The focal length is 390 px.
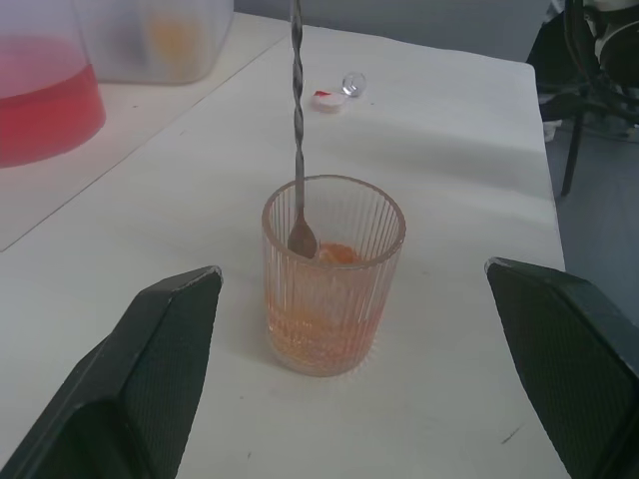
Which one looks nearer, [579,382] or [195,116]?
[579,382]

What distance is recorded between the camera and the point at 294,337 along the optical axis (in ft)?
0.692

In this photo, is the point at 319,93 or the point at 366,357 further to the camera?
the point at 319,93

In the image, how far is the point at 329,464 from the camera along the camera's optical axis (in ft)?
0.636

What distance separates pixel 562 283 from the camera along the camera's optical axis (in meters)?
0.075

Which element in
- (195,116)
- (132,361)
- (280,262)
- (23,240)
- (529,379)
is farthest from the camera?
(195,116)

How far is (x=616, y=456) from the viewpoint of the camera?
61mm

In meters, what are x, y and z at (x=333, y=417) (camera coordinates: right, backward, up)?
(0.008, -0.211, -0.096)

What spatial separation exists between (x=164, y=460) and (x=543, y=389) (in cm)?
7.1

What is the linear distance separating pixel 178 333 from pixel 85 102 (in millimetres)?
382

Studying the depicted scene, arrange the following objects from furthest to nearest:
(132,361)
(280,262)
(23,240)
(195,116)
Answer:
(195,116), (23,240), (280,262), (132,361)

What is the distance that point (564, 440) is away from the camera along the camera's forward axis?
7.1cm

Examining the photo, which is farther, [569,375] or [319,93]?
[319,93]

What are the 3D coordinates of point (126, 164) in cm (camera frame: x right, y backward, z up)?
(-18.6, -37.9, 7.2)

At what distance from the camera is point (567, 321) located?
0.228ft

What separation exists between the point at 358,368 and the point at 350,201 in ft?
0.324

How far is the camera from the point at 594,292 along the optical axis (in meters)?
0.071

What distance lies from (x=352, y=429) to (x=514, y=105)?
1.548 feet

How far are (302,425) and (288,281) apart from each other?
0.082 metres

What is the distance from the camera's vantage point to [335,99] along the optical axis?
460 millimetres

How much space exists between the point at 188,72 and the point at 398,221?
0.388 m

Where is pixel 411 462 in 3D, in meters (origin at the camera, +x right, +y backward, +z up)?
(0.046, -0.195, -0.112)

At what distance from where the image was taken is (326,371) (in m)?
0.223
